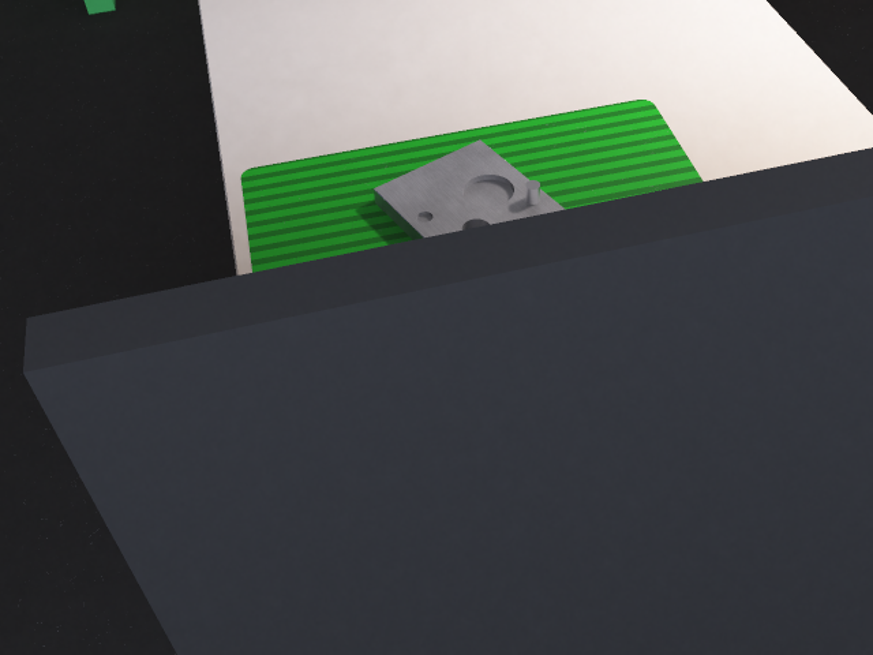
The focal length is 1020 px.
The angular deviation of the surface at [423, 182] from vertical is 90 deg.
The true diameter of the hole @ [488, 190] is 5 cm.
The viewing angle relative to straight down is 43 deg.
